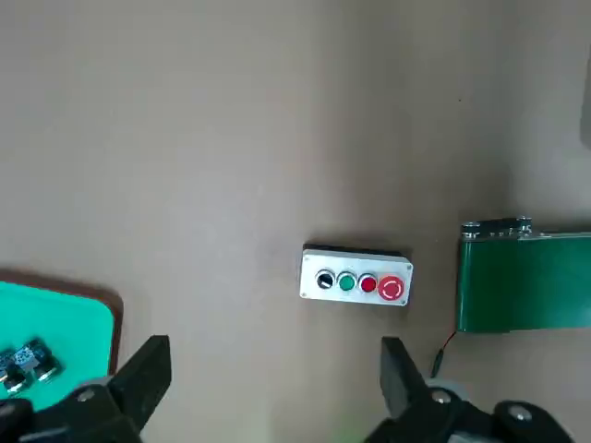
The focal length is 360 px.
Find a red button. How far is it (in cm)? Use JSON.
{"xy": [391, 288], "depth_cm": 53.5}
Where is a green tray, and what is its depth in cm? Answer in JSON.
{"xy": [78, 327], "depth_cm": 62.0}
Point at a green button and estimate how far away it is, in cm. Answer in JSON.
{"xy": [347, 281], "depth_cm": 54.3}
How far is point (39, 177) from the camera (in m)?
0.583
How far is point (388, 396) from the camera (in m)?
0.125
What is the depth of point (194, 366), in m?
0.653
